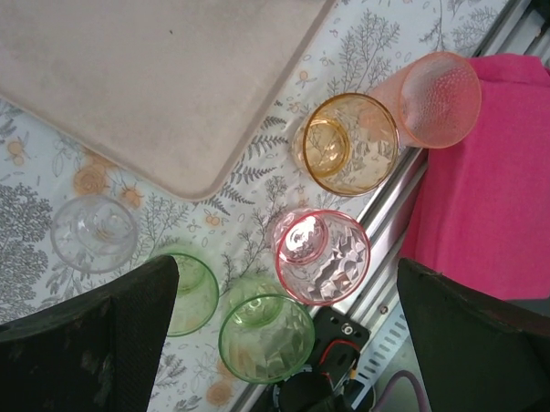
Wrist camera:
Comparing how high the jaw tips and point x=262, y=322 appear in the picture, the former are higher.
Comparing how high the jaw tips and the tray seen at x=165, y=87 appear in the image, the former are lower.
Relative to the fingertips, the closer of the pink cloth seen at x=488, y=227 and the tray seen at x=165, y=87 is the tray.
